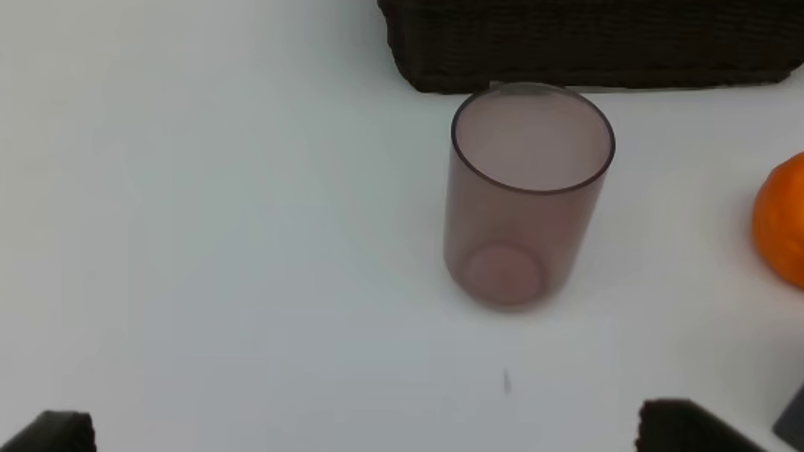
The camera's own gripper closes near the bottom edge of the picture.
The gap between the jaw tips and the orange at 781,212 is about 0.373 meters.
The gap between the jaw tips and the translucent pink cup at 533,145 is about 0.301 meters.
